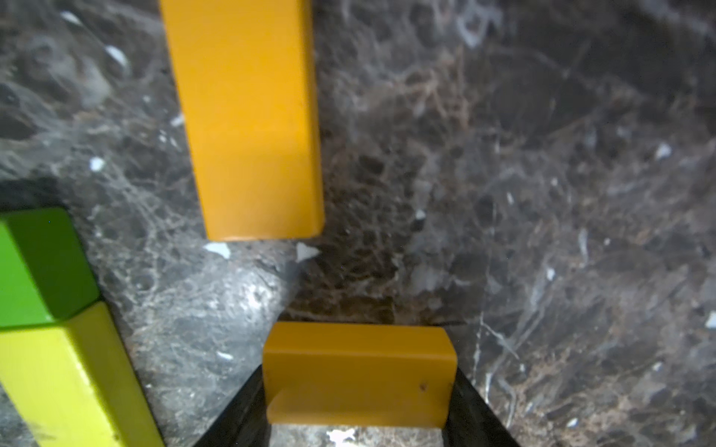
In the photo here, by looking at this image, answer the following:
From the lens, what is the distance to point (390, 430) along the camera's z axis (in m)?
0.105

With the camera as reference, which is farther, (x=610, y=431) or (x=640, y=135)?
(x=610, y=431)

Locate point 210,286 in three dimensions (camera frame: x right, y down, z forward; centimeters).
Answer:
(-4.9, 1.9, 8.6)

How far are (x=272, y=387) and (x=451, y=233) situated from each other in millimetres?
73

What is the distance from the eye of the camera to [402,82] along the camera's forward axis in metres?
0.068

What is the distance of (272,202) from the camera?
0.062 meters

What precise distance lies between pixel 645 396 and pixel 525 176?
0.105 m

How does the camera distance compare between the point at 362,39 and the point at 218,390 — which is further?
the point at 218,390

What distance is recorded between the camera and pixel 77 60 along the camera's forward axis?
0.066 meters

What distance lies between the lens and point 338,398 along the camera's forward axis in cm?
8.0

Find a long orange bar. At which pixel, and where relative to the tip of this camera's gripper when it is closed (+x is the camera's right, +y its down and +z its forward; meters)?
(247,116), offset (-0.025, -0.074, -0.039)

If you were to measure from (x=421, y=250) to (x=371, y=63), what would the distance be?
0.053 meters

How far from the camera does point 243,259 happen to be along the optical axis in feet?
0.272

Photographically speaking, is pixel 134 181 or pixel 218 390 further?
pixel 218 390

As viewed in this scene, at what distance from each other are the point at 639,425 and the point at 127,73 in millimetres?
219

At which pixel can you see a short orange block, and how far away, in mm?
(358, 355), 77 mm

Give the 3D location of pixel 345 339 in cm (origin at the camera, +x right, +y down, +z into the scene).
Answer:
(-0.3, 3.4, 8.2)

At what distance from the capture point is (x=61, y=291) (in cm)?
7.4

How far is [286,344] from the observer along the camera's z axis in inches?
3.11
